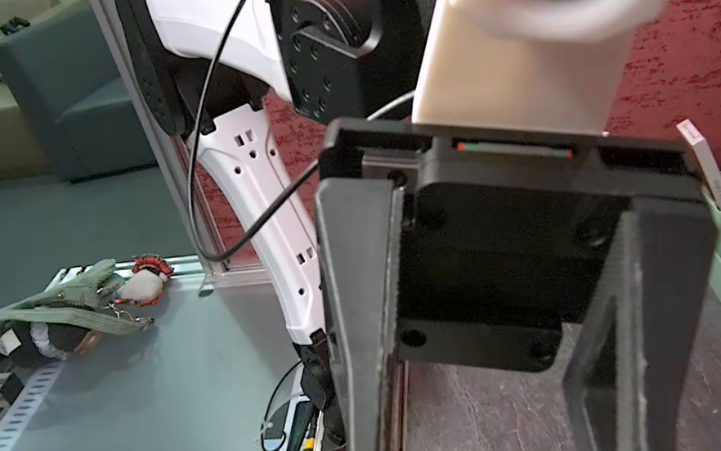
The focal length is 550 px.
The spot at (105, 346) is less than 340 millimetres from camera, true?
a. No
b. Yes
a
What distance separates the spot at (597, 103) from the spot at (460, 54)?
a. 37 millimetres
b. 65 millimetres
a
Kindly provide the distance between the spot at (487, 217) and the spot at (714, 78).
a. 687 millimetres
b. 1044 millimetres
a
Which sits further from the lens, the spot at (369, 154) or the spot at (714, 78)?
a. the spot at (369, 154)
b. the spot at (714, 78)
b
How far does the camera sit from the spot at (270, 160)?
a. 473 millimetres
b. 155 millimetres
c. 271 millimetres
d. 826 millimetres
a
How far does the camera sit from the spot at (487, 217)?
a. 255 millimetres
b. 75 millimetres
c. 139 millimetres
c
